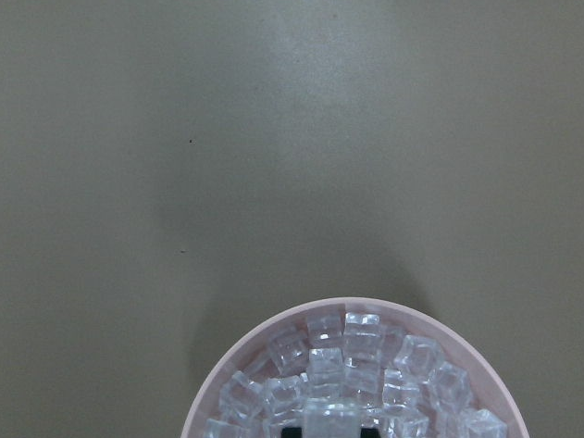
Operator: If I'm looking through this camera, how far away is pixel column 295, row 429?
(a) 27 cm
(b) 15 cm
Robot: b
Operator: i need the depth for pixel column 304, row 371
(a) 29 cm
(b) 50 cm
(c) 16 cm
Robot: a
Operator: what depth is pixel column 236, row 46 at
(a) 22 cm
(b) 13 cm
(c) 7 cm
(d) 39 cm
Robot: d
